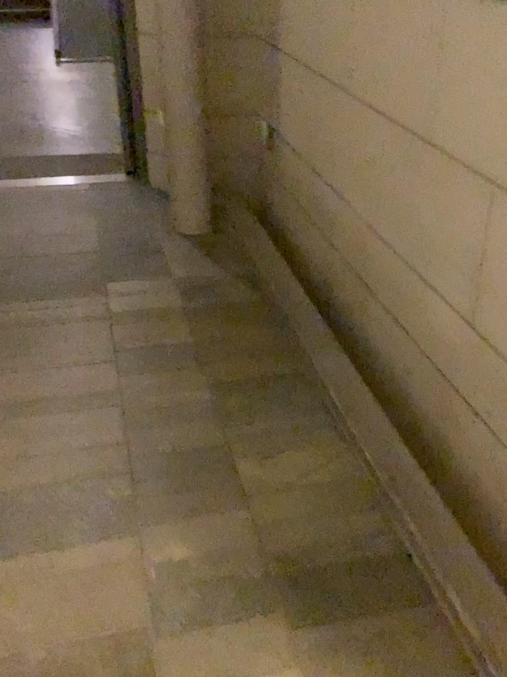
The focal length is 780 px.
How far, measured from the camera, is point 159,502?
216 centimetres

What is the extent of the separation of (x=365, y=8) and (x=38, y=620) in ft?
6.98

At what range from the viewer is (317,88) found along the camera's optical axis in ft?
10.7

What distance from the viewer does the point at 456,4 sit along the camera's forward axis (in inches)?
78.9

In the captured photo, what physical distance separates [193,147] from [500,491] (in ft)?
8.02

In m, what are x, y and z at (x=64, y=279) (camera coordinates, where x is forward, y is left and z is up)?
(3.51, 0.84, 0.26)

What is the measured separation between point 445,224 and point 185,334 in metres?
1.20

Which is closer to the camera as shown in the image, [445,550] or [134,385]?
[445,550]

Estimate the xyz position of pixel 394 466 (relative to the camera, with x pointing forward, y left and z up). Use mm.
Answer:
(2194, -401, -364)

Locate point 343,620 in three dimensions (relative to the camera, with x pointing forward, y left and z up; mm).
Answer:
(1786, -208, -656)

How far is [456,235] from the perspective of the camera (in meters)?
2.15

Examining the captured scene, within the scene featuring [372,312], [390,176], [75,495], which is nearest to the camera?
[75,495]

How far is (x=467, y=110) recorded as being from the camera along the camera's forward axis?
200 cm

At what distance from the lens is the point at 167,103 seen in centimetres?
411

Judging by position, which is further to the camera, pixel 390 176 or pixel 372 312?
pixel 372 312

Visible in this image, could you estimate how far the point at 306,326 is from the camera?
117 inches

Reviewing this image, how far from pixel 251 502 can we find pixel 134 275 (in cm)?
166

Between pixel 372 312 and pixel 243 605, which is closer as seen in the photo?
pixel 243 605

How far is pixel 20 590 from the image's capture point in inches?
74.1

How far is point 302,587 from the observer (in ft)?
6.16

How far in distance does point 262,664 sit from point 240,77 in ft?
11.1

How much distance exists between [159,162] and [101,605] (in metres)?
3.10

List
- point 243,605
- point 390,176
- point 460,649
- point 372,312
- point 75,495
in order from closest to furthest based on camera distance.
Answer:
point 460,649 < point 243,605 < point 75,495 < point 390,176 < point 372,312
